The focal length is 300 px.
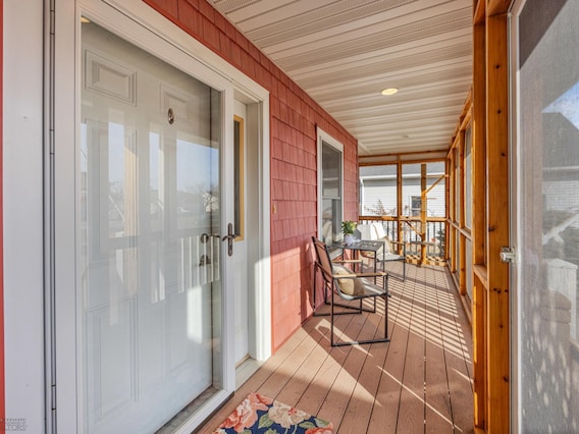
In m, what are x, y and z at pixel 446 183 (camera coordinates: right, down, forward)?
(3.20, -0.67, 5.97)

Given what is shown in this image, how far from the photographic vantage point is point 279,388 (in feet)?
6.60

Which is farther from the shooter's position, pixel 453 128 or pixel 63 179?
pixel 453 128

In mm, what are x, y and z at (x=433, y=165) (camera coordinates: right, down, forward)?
(3208, -1146, 6536)

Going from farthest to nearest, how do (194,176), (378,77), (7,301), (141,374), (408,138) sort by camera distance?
(408,138) > (378,77) > (194,176) > (141,374) > (7,301)

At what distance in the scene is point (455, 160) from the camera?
480 cm

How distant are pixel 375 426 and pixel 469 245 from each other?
8.19 ft

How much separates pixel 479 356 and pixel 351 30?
6.97 ft

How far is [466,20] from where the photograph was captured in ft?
6.13

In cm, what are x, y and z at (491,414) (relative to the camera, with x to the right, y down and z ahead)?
(85, 83, 123)

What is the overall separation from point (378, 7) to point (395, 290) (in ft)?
11.3

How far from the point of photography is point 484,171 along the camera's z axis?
4.80 feet

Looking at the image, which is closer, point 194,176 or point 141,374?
point 141,374

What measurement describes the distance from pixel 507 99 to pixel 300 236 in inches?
84.0

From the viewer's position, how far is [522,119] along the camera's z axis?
1051mm

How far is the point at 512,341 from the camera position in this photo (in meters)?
1.17

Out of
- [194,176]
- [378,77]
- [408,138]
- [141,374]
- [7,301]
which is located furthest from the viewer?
[408,138]

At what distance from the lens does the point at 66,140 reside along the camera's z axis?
1052mm

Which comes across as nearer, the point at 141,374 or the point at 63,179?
the point at 63,179

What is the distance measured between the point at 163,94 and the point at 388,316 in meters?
2.97

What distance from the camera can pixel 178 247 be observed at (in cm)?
165

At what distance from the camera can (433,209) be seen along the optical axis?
661 centimetres

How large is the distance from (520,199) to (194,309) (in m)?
1.68
